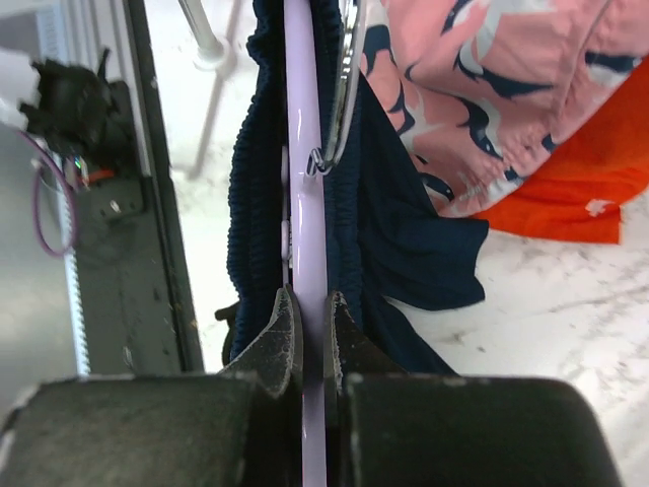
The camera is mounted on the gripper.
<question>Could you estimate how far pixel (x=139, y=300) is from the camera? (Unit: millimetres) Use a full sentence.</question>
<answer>Relative to the camera, pixel (x=139, y=300) sits at a depth of 503 mm.</answer>
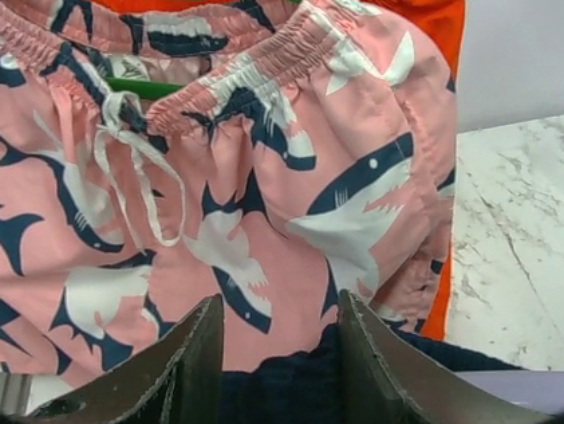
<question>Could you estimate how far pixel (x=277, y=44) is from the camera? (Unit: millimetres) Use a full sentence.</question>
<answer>Relative to the camera, pixel (x=277, y=44) sits at a depth of 270 mm.</answer>
